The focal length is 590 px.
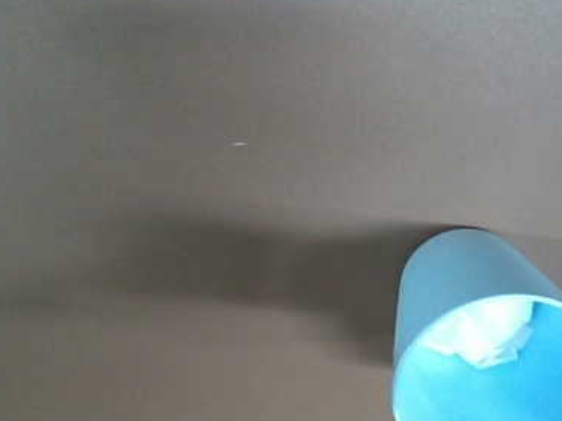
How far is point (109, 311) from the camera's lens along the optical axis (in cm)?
27.6

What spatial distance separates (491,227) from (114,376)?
0.630 feet

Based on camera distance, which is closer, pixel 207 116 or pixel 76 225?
pixel 207 116

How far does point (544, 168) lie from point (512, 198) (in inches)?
0.69

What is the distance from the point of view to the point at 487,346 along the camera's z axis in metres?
0.235

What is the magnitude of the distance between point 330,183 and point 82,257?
0.114m

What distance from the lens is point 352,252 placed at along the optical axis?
0.253 metres

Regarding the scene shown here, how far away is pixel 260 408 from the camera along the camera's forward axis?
289 mm

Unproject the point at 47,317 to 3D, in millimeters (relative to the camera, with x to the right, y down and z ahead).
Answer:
(-107, 50, 280)

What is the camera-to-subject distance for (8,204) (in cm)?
26.0

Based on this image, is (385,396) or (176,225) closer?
(176,225)

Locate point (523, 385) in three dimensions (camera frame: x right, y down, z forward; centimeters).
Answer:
(9.7, 7.0, 22.0)

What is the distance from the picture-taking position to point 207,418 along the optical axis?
0.965 feet

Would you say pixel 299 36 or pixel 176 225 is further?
pixel 176 225

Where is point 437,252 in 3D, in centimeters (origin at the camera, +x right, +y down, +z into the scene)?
(6.3, 1.7, 22.9)

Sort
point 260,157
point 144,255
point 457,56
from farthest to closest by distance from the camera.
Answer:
point 144,255
point 260,157
point 457,56

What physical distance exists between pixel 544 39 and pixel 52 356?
0.847 feet

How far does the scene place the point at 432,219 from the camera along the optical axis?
0.244m

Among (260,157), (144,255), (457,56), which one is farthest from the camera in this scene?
(144,255)

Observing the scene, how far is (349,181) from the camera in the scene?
0.242m

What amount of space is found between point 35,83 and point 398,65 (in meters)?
0.139

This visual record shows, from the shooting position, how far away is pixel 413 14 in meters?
0.216

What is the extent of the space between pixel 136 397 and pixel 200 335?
51 mm
